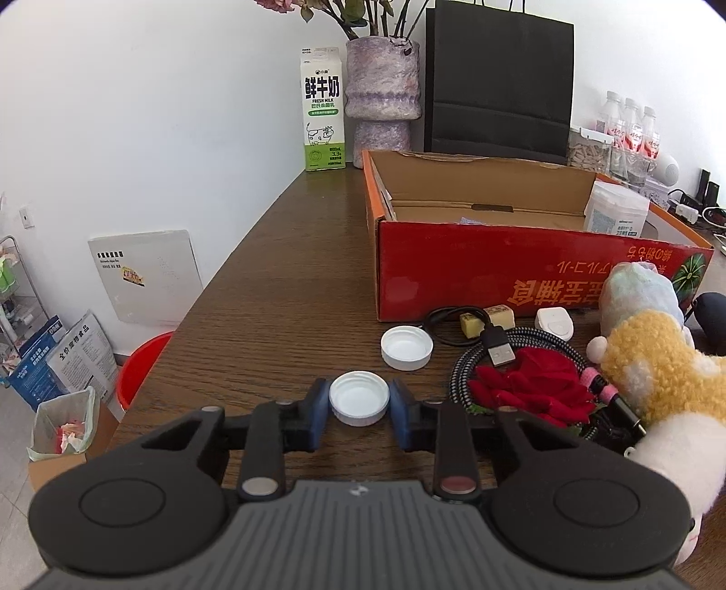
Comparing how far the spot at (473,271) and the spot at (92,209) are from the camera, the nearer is the spot at (473,271).
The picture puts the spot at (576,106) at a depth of 20 inches.
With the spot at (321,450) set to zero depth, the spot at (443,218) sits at 9 inches.
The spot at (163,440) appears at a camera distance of 3 inches.
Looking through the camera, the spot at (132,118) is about 24 inches away.
